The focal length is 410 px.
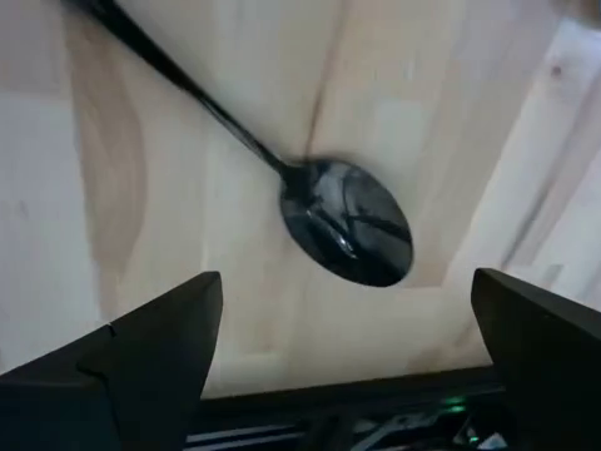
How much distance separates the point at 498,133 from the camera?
180 mm

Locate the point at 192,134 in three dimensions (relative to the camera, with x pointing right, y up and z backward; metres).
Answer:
(-0.040, 0.033, -0.151)

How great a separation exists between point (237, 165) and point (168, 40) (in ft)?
0.165

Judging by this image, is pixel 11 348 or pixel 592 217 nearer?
pixel 11 348

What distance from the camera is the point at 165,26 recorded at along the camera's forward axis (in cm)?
13.0

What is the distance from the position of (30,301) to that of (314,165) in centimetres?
13.4

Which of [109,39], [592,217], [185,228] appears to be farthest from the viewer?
[592,217]

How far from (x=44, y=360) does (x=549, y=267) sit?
0.264 meters

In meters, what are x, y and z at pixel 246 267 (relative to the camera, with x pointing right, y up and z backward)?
(-0.025, -0.020, -0.193)

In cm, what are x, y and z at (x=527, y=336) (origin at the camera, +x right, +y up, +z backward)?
(4.7, -2.3, -8.2)

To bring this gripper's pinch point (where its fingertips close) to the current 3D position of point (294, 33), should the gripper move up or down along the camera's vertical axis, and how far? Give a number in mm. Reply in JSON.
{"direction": "up", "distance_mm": 83}

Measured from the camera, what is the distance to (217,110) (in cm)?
14.7

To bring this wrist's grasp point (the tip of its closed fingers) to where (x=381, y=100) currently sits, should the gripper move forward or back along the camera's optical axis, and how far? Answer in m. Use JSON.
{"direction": "forward", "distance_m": 0.050}

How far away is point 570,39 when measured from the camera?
160 millimetres

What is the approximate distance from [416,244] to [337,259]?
0.055 meters

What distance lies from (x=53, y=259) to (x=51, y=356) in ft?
0.395

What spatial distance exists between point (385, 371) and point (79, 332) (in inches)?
7.14

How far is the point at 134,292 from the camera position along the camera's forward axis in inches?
7.38

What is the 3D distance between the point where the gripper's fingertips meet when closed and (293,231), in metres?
0.070

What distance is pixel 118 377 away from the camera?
0.062 metres

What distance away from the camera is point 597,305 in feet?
0.924

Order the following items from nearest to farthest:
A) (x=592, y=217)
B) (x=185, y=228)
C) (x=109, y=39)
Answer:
(x=109, y=39) < (x=185, y=228) < (x=592, y=217)

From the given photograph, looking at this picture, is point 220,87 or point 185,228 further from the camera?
point 185,228

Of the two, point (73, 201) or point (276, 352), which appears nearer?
point (73, 201)

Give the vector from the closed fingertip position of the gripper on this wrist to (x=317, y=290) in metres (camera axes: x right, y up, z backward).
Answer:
(-0.007, -0.016, -0.103)

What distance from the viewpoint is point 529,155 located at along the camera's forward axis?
190mm

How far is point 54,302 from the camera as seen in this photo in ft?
0.594
